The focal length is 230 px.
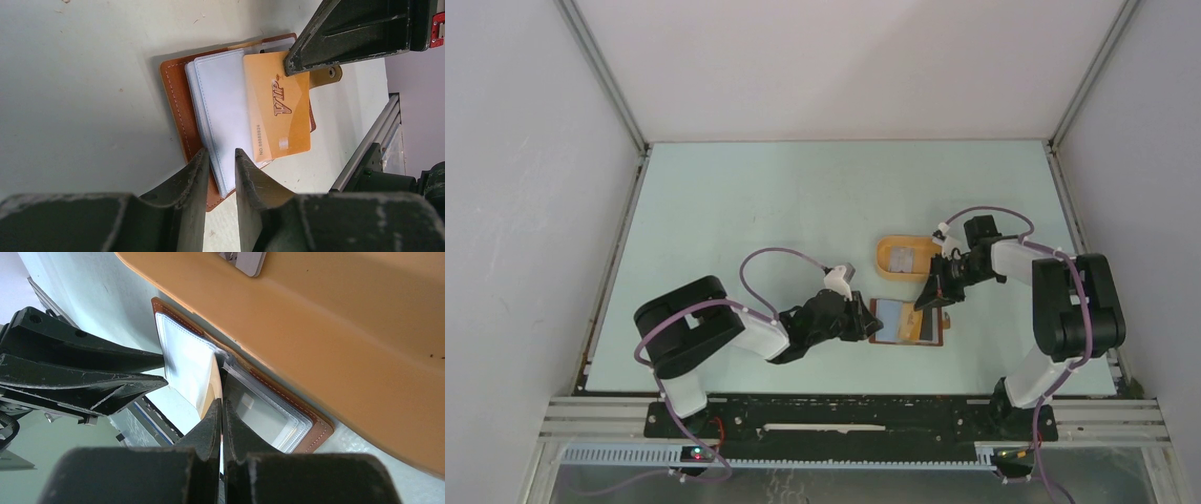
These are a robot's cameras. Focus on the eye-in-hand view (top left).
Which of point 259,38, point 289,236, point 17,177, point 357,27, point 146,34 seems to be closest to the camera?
point 289,236

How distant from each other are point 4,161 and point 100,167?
35mm

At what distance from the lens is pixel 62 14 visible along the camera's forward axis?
0.103 meters

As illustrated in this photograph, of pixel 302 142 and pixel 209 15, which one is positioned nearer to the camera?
pixel 209 15

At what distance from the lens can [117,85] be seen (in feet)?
0.389

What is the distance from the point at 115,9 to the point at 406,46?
18.3 cm

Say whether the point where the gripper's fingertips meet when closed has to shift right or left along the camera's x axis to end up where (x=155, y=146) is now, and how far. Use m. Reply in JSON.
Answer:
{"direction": "left", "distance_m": 0.038}

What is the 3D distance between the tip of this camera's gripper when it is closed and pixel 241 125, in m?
0.029

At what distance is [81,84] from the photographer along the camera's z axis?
0.108m

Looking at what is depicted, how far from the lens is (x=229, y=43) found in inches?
6.75

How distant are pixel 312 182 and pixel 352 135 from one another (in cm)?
13.3

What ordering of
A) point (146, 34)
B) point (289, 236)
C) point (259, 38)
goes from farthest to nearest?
point (259, 38)
point (146, 34)
point (289, 236)

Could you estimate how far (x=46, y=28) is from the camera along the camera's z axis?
0.099 metres

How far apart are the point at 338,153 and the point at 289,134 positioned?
15.9 centimetres

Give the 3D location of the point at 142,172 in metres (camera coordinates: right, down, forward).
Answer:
(-0.046, 0.026, 0.128)

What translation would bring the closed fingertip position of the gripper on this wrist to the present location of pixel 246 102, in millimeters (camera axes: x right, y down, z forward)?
(19, -36, 20)

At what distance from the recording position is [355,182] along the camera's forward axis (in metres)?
0.328

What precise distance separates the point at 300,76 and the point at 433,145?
56.4 centimetres

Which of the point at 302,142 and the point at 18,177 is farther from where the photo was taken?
the point at 302,142

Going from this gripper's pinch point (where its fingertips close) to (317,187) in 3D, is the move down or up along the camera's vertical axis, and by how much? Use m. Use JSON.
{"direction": "down", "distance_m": 0.056}

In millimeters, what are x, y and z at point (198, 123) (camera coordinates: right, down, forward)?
(-16, -2, 144)

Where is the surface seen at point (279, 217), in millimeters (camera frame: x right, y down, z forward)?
(11, 18, 43)

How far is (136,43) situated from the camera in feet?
0.411

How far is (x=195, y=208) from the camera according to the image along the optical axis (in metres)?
0.081

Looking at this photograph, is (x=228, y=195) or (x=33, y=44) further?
(x=228, y=195)

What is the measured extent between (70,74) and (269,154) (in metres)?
0.145

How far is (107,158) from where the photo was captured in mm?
116
